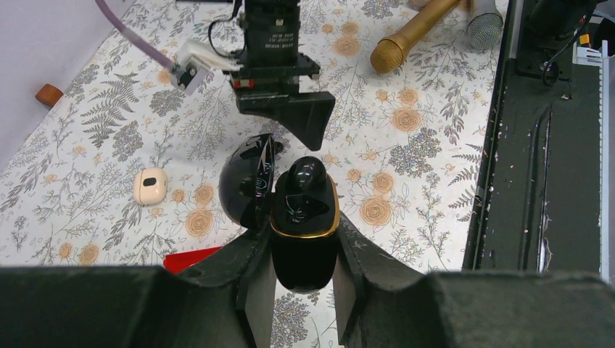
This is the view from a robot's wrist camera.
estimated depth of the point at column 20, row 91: 521 mm
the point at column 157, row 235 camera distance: 426 mm
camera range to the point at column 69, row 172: 487 mm
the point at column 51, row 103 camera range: 547 mm
